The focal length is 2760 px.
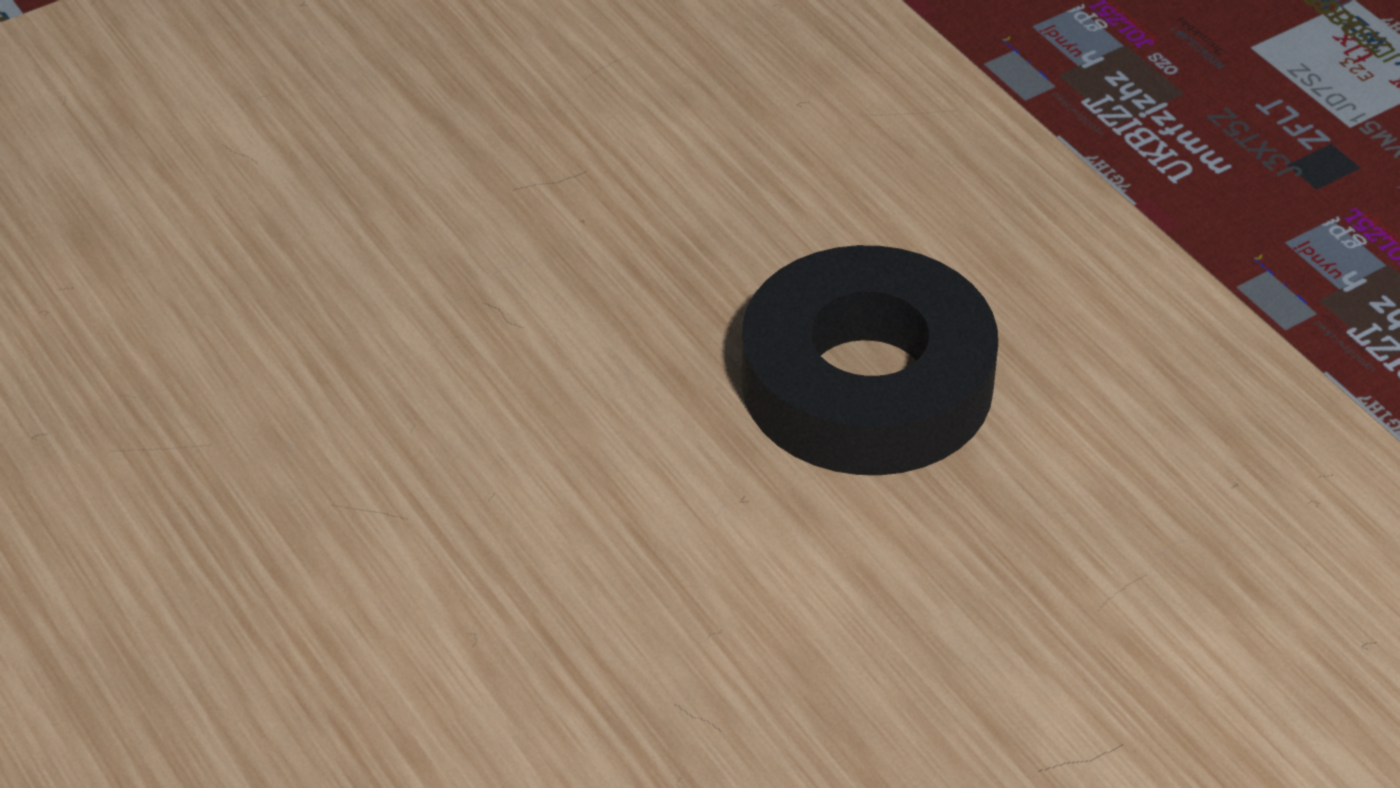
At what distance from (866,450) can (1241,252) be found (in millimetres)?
1050

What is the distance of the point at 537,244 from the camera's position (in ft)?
2.614

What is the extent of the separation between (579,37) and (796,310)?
0.511 feet

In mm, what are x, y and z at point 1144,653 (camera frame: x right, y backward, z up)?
(111, -693, -65)

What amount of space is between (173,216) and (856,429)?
22.0 centimetres

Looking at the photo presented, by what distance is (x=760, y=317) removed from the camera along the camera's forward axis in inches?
29.48

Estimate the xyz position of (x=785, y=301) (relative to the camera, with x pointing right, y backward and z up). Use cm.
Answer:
(2.3, -75.3, 2.5)

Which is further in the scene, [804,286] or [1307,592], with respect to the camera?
[804,286]

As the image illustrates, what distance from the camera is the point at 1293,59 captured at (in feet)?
6.101

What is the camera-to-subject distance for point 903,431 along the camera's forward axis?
723 millimetres

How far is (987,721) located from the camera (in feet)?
2.225

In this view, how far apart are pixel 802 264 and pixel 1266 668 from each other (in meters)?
0.171

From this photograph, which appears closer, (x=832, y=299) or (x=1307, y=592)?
(x=1307, y=592)

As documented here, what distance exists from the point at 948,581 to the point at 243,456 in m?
0.191

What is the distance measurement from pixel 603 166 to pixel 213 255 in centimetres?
11.7

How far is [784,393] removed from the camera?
0.729m

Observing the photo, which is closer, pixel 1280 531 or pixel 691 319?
pixel 1280 531

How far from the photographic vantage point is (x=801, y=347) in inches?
29.16

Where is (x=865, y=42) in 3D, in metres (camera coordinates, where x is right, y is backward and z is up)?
(0.051, -0.859, 0.109)

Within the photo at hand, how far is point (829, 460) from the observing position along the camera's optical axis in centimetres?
73.3

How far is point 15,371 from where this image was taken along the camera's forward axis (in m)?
0.762
